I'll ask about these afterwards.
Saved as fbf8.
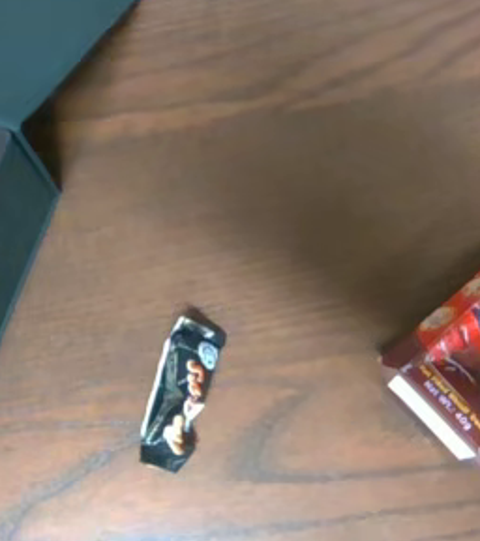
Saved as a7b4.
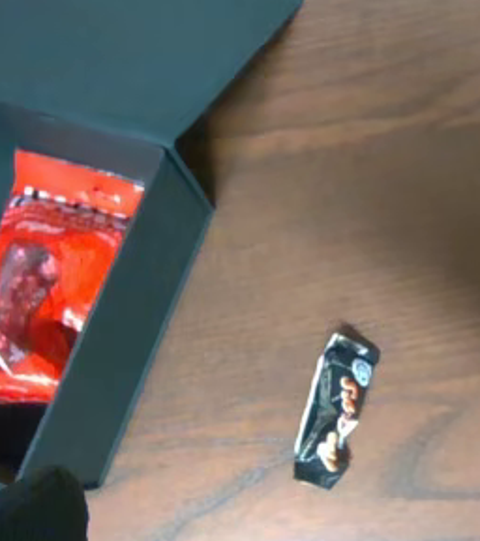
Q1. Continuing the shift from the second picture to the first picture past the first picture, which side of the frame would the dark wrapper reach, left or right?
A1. Left.

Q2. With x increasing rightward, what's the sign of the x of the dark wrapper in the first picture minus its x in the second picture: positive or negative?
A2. Negative.

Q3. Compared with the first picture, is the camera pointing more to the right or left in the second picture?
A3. Left.

